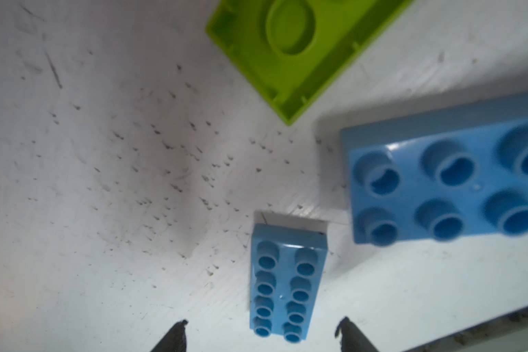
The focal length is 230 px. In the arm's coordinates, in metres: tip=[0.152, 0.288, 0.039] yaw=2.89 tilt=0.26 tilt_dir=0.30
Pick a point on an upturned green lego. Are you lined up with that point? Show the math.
Upturned green lego: at (292, 46)
Spot straight below the gripper: (269, 296)
Offset right in the image ≈ 0.002 m
Offset up in the image ≈ 0.091 m
Image right, in the arm's axes = (cos(yaw), sin(yaw)) = (cos(2.89), sin(2.89)) = (-0.969, 0.249)
Image up, in the arm's axes = (-sin(yaw), cos(yaw)) = (-0.249, -0.969)
Move = offset right × image right + offset up × image up = 0.002 × (-0.969, 0.249) + 0.091 × (-0.249, -0.969) = (-0.025, -0.088) m
New position = tip + move = (0.152, 0.288) + (-0.025, -0.088) = (0.127, 0.200) m
Length of the move = √((-0.025)² + (-0.088)²) = 0.091 m
Lined up (within 0.02 m)? 0.091 ≥ 0.02, so no
